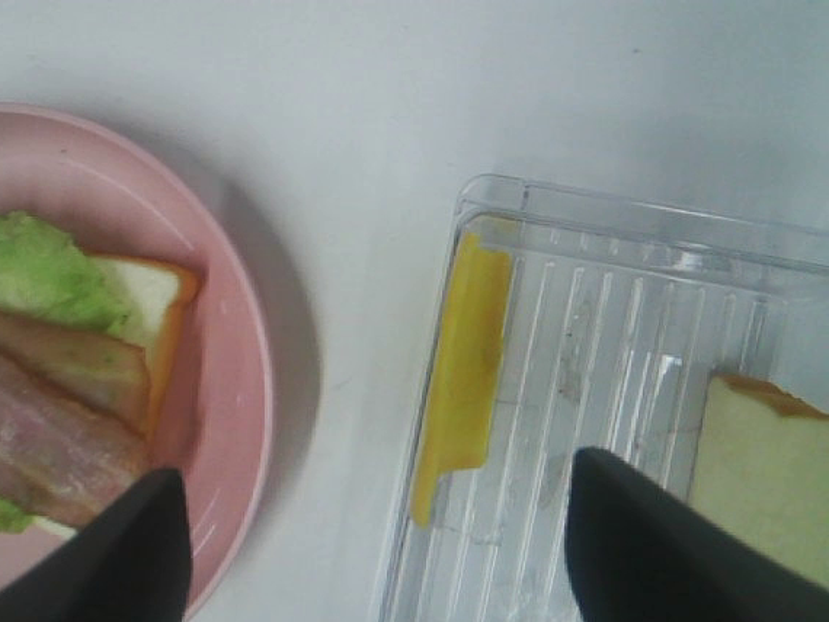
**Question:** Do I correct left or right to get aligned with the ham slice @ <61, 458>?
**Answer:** left

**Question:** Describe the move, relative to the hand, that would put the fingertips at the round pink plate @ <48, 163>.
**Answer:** left by 11.6 centimeters, up by 2.9 centimeters and forward by 18.2 centimeters

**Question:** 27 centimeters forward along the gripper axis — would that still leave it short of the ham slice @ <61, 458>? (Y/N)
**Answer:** N

